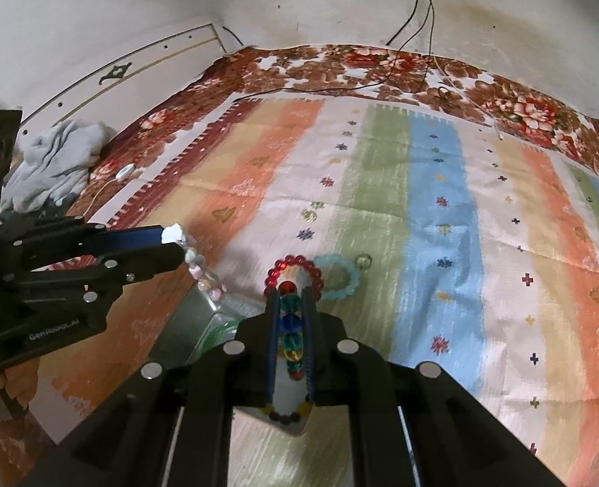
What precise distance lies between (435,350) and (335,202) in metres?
0.248

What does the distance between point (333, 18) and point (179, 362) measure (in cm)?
117.8

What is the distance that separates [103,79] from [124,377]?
0.910 m

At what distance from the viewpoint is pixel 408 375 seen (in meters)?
0.066

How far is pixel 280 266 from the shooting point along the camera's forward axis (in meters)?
0.320

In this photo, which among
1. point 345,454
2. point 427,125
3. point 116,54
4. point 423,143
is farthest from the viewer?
point 116,54

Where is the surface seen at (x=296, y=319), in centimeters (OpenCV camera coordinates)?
(-0.1, 3.3, 11.3)

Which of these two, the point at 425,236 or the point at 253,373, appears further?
the point at 425,236

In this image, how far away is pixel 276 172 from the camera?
44.4 centimetres

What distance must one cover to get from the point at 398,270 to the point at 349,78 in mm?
697

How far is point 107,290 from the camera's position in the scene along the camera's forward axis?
0.331ft

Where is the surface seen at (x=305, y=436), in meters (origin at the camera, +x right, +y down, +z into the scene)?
(0.007, 0.176, 0.197)

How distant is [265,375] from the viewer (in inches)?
2.66

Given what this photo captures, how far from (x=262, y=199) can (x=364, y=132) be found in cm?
28.2

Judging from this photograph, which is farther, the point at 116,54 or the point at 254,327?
the point at 116,54

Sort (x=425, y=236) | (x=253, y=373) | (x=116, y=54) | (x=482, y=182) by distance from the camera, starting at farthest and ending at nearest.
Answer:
(x=116, y=54)
(x=482, y=182)
(x=425, y=236)
(x=253, y=373)

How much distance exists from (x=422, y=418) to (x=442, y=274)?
0.929ft

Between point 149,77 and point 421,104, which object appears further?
point 149,77

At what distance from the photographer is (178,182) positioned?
0.457 meters

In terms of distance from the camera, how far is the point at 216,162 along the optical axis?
487 mm

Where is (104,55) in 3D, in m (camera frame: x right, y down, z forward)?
(-0.668, -0.636, 0.545)

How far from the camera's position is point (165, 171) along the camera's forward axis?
488 millimetres

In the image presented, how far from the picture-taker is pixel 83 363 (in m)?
0.227
